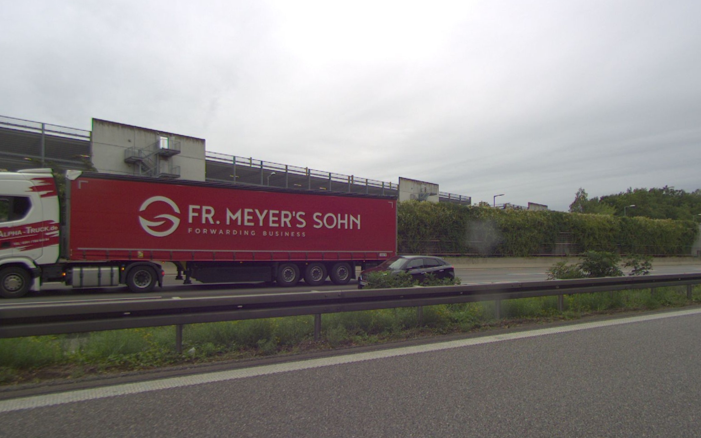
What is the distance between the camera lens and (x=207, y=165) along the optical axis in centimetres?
6271

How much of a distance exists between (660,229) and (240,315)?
195 ft

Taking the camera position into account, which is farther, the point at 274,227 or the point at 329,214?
the point at 329,214

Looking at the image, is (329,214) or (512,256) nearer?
(329,214)

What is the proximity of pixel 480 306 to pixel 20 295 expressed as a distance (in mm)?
14015

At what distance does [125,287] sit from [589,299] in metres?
15.3

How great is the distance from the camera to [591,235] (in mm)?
46540

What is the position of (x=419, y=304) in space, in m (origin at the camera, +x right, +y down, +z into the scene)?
(1.22, 1.46, 7.98)

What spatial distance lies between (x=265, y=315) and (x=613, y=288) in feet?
34.1

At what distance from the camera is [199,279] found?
16580 millimetres

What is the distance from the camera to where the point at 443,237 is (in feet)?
119

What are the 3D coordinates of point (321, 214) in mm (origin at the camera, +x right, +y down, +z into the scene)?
(-1303, -179, 19503)

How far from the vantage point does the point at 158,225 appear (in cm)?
1587

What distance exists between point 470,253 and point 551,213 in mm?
11105

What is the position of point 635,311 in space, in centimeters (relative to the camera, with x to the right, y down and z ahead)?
(611, 192, 989)

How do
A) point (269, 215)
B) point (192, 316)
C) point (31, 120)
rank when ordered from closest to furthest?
point (192, 316) < point (269, 215) < point (31, 120)

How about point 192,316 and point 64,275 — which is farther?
point 64,275

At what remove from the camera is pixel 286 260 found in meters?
18.8

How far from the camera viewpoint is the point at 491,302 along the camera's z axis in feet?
29.1

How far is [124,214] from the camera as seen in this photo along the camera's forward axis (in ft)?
50.1

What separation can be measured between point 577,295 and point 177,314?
30.3 ft

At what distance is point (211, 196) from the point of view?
16932 millimetres

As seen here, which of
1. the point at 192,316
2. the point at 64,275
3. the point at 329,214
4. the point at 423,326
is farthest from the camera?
the point at 329,214
